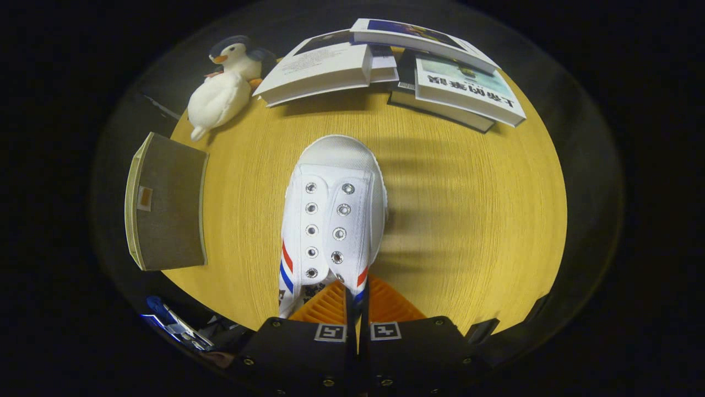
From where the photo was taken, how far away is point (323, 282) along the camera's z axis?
0.410 ft

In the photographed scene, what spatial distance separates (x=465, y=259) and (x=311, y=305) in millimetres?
213

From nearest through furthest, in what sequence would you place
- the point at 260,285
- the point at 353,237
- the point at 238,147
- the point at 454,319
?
the point at 353,237 < the point at 454,319 < the point at 260,285 < the point at 238,147

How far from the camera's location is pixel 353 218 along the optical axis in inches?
4.79

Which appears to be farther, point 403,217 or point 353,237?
point 403,217

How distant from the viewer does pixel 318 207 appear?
12.8cm

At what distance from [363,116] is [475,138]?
0.183 m

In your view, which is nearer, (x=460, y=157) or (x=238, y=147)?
(x=460, y=157)

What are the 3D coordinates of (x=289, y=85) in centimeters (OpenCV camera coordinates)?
(-9.0, -18.2, 17.6)

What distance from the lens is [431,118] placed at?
0.235m

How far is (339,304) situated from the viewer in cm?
9.5

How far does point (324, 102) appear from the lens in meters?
0.264

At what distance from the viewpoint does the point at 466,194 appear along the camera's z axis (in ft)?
0.712

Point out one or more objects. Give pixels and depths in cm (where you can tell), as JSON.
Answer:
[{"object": "stuffed penguin", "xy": [222, 88]}, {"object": "grey-topped box", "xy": [166, 201]}, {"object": "counter", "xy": [467, 220], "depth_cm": 21.4}, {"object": "white shoe", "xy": [333, 210]}]

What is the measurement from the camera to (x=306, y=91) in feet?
0.625

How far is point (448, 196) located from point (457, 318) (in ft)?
0.723

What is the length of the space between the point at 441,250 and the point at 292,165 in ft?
0.840

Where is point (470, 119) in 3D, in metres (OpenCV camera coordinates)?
(0.169, -0.149, 0.203)
